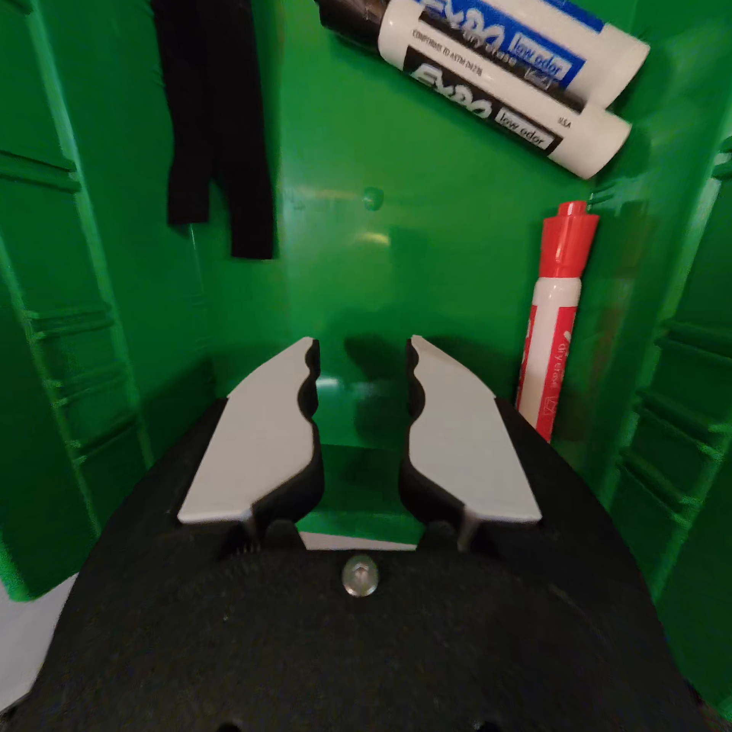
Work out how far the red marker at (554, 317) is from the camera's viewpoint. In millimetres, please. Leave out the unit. 128
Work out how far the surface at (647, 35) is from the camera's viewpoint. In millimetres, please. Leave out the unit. 103
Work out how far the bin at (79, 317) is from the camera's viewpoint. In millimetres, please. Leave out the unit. 108
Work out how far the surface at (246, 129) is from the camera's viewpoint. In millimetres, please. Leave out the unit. 130
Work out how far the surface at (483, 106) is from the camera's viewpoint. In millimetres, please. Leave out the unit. 112
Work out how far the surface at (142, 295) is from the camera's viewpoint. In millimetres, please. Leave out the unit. 131
